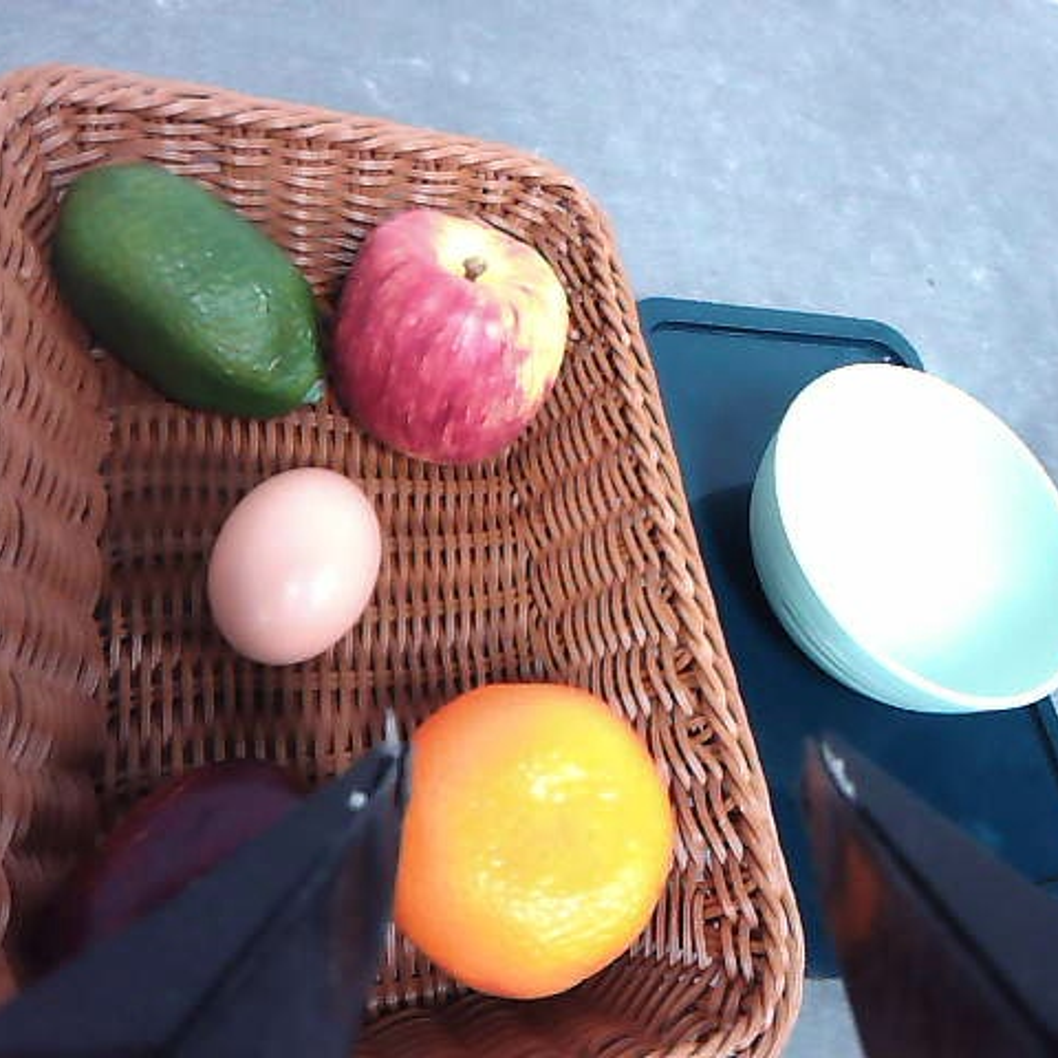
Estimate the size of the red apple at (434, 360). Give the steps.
Physical span ≈ 7.6 cm
Endpoints: (392, 445), (499, 232)
Span in pixels = √((499 − 392)² + (445 − 232)²) = 238 px
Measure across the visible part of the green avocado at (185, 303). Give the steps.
Physical span ≈ 5.4 cm
Endpoints: (136, 368), (247, 224)
Span in pixels = √((247 − 136)² + (368 − 224)²) = 182 px
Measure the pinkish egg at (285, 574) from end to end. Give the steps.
Physical span ≈ 5.4 cm
Endpoints: (224, 636), (364, 496)
Span in pixels = √((364 − 224)² + (636 − 496)²) = 198 px
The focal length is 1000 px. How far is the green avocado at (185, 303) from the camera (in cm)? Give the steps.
Distance from the camera = focal length × physical span ÷ span in pixels = 1000 × 5.4 ÷ 182 = 29.7 cm
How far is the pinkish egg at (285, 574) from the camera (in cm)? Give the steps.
Distance from the camera = focal length × physical span ÷ span in pixels = 1000 × 5.4 ÷ 198 = 27.3 cm
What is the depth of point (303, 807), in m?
0.106
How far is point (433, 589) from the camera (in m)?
0.326
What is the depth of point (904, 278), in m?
0.530
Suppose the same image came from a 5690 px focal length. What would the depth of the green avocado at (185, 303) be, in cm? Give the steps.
Distance from the camera = focal length × physical span ÷ span in pixels = 5690 × 5.4 ÷ 182 = 168.8 cm
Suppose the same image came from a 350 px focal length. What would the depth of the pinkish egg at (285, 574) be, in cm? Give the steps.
Distance from the camera = focal length × physical span ÷ span in pixels = 350 × 5.4 ÷ 198 = 9.5 cm
